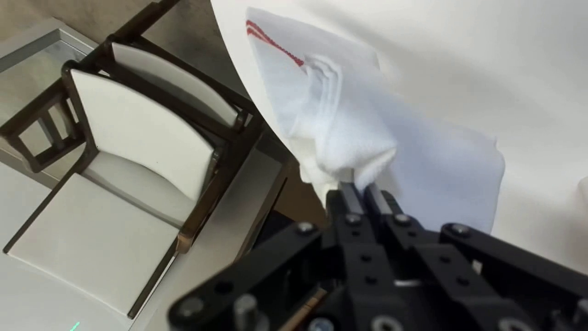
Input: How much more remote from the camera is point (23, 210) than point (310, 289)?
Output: Roughly 134.1cm.
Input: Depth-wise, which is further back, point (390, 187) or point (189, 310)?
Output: Point (390, 187).
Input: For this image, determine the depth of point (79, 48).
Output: Roughly 140.8cm.
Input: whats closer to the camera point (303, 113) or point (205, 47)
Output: Point (303, 113).
